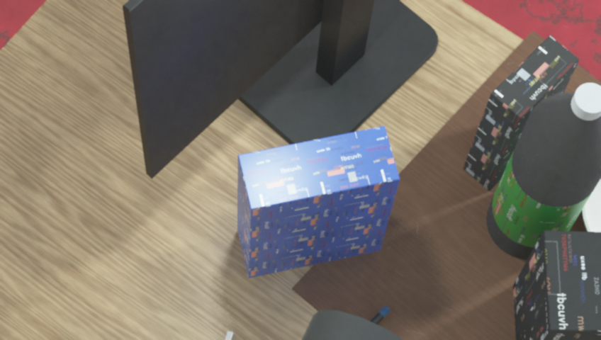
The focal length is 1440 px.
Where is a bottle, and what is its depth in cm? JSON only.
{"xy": [548, 171], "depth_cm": 135.2}
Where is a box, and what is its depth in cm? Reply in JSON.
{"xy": [516, 108], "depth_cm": 141.6}
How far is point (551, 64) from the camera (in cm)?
143.7
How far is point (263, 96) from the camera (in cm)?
161.3
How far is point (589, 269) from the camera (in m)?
1.378
